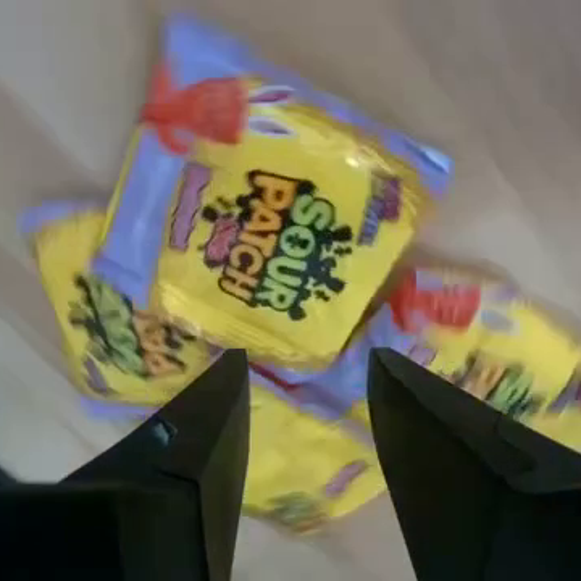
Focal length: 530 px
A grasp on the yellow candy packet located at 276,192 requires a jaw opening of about 76mm.
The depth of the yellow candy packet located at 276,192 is 137mm.
